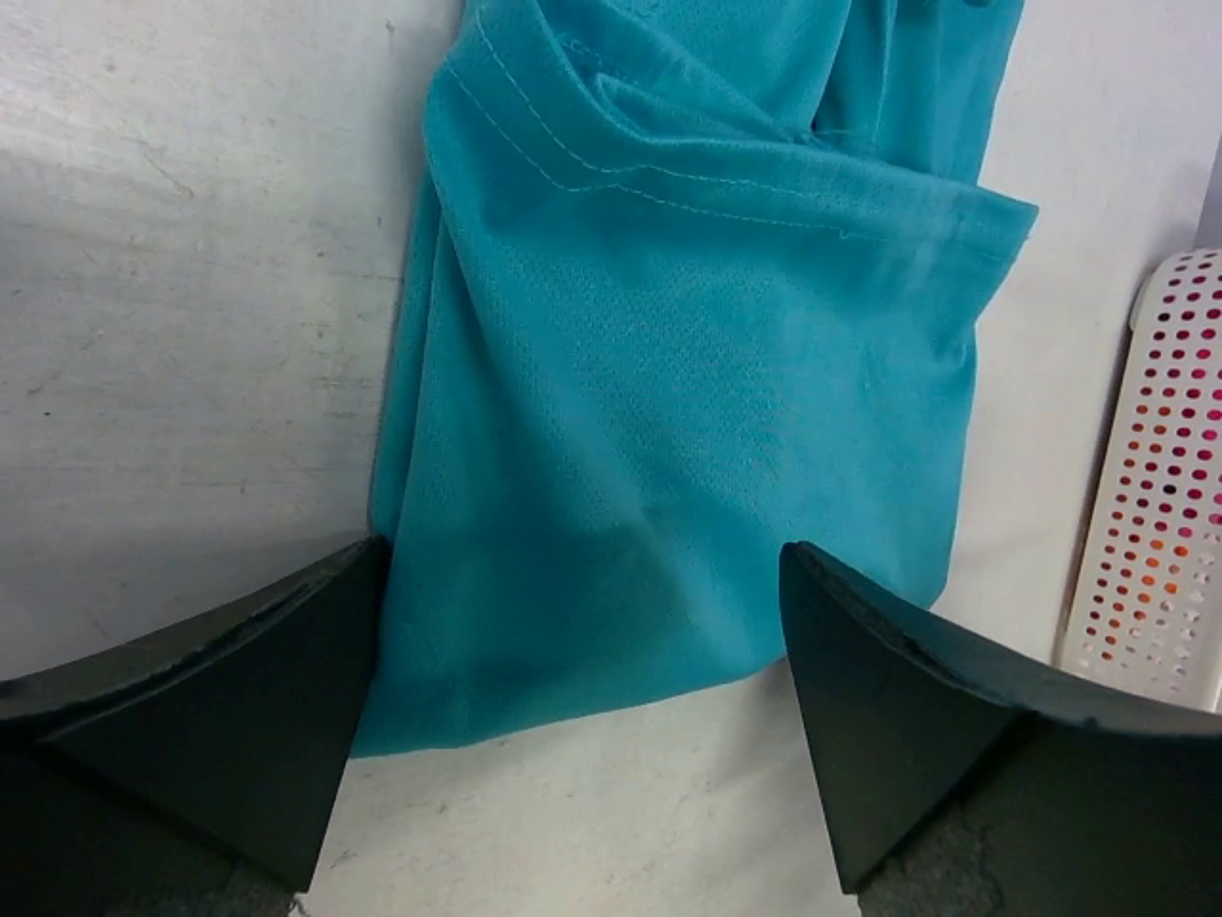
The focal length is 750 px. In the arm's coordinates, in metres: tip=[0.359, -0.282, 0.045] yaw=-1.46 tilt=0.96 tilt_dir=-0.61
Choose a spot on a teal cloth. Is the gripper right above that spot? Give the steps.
Teal cloth: pixel (711, 247)
Where the gripper would land: (561, 545)
Offset right in the picture: about 0.039 m
Offset up in the picture: about 0.060 m
Picture right, in the arm's axes = (cos(yaw), sin(yaw)) = (cos(-1.46), sin(-1.46)) = (0.111, -0.994)
Picture up, in the arm's axes = (-sin(yaw), cos(yaw)) = (0.994, 0.111)
Move = offset right * picture right + offset up * picture up = 0.039 * (0.111, -0.994) + 0.060 * (0.994, 0.111) = (0.064, -0.032) m
New position = tip + move = (0.359, -0.282) + (0.064, -0.032) = (0.423, -0.314) m
Distance to move = sqrt(0.064^2 + (-0.032)^2) = 0.072 m
Lined up (within 0.02 m)? 0.072 >= 0.02, so no
